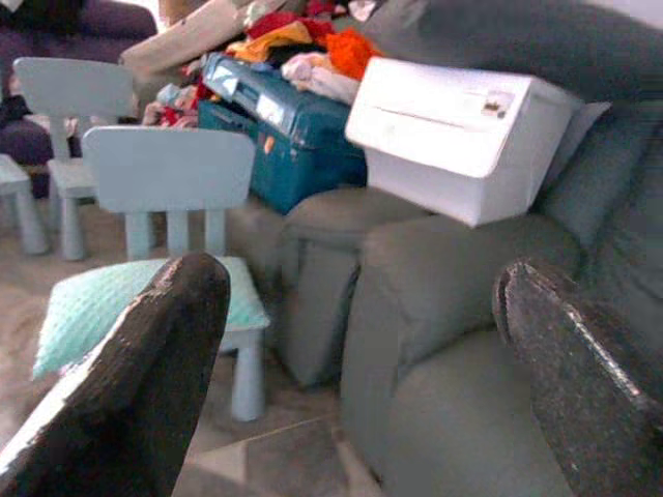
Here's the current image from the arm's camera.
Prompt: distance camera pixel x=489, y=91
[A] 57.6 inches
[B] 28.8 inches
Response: B

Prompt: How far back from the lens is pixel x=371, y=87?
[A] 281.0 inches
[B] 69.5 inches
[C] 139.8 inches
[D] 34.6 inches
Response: D

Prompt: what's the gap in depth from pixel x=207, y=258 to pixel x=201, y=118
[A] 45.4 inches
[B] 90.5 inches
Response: A

